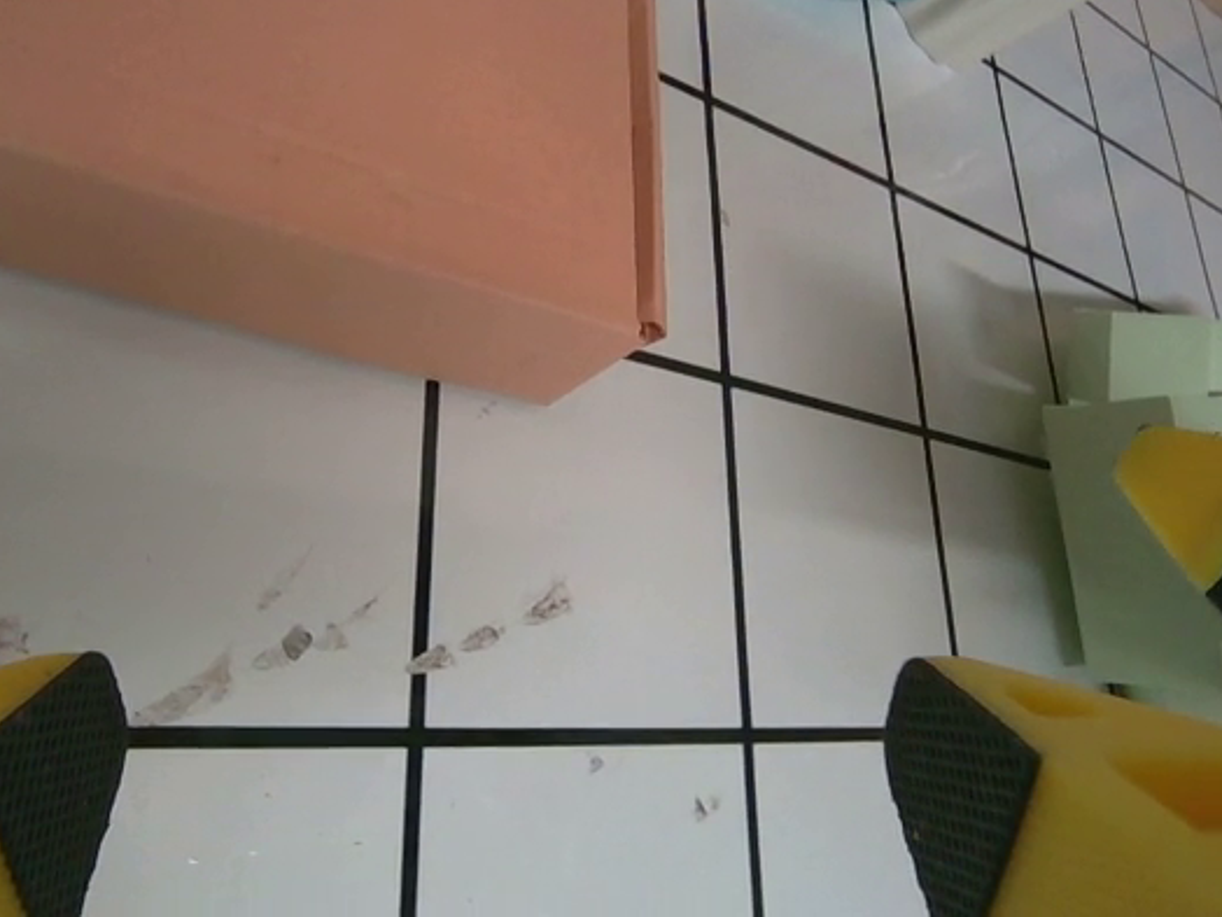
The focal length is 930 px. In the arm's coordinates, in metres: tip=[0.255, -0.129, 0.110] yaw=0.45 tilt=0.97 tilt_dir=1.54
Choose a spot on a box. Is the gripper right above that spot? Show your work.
Box: at (225, 66)
Going straight down, the gripper lands at: (198, 700)
Error right in the picture ≈ -0.021 m, ignoring height (the point only appears right of the landing spot because of the viewpoint)
Error up in the picture ≈ 0.107 m
Picture right, in the arm's axes = (cos(yaw), sin(yaw)) = (cos(0.45), sin(0.45)) = (0.900, 0.435)
Picture up, in the arm's axes = (-sin(yaw), cos(yaw)) = (-0.435, 0.900)
Move = error right × picture right + error up × picture up = -0.021 × (0.900, 0.435) + 0.107 × (-0.435, 0.900) = (-0.065, 0.087) m
Target = tip + move = (0.255, -0.129) + (-0.065, 0.087) = (0.190, -0.042) m
Length of the move = √((-0.065)² + 0.087²) = 0.109 m
Lined up (within 0.02 m)? 0.109 ≥ 0.02, so no
